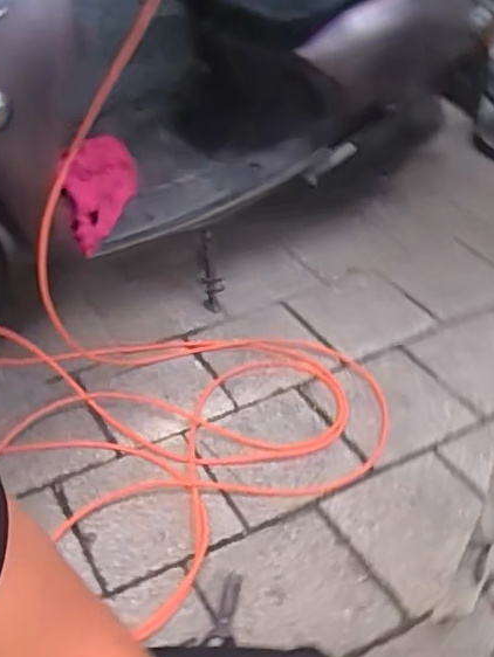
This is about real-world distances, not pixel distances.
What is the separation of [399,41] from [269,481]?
0.871 meters

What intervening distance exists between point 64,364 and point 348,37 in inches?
33.04

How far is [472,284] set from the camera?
172.6cm

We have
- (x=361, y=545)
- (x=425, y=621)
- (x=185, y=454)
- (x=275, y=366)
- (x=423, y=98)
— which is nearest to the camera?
(x=425, y=621)

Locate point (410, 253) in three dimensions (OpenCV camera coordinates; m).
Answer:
(0.422, -0.194, 1.876)

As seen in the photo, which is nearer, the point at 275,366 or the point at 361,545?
the point at 361,545

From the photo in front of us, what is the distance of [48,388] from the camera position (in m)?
1.364

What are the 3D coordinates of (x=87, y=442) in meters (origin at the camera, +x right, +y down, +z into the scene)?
(-0.290, 0.207, 1.242)

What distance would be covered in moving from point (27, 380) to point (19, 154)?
0.435m

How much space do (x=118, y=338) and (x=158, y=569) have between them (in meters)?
0.545

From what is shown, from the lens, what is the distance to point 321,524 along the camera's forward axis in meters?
1.122

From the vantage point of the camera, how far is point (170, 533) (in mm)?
1105

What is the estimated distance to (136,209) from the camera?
1.385 meters

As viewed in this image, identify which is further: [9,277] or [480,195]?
[480,195]

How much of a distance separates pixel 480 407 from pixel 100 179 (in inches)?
33.03

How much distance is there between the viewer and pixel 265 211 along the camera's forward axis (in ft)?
6.251

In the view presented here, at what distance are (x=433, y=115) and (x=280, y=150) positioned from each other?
43.8cm

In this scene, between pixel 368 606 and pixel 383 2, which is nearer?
pixel 368 606

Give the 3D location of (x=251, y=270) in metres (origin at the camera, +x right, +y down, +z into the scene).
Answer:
(0.008, -0.129, 1.598)

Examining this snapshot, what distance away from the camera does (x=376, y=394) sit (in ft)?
4.455

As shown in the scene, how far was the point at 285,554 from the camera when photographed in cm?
107.8

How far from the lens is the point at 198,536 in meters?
1.103

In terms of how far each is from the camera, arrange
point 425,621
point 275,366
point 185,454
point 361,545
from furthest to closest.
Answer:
1. point 275,366
2. point 185,454
3. point 361,545
4. point 425,621
